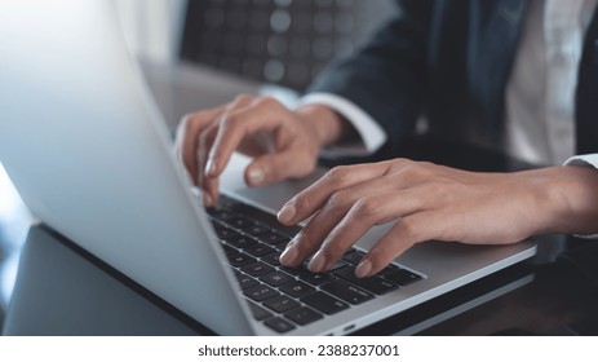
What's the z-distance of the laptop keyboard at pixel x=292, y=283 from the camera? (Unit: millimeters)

1068mm

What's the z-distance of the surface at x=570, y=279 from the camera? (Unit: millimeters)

1126mm

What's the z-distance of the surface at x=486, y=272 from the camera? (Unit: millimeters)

1110mm

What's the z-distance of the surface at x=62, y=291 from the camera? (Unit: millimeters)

1105mm

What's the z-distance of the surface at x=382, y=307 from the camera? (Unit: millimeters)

1024mm

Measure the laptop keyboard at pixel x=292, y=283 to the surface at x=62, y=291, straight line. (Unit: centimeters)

22.4cm

